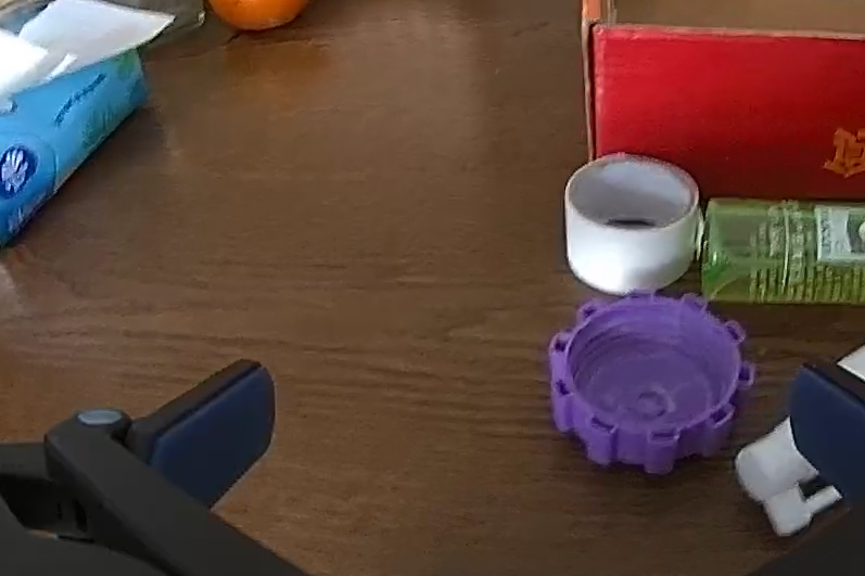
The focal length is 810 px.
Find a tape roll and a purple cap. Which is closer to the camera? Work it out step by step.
Tape roll: at (637, 195), depth ≈ 28.0 cm
Purple cap: at (649, 376), depth ≈ 21.9 cm
Depths: 21.9 < 28.0
Closer to the camera: purple cap
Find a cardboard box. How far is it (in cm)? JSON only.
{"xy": [783, 43], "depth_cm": 25.9}
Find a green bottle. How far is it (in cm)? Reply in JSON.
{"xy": [854, 255], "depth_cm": 23.2}
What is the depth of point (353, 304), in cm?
26.4
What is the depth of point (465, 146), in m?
0.345
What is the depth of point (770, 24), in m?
0.437
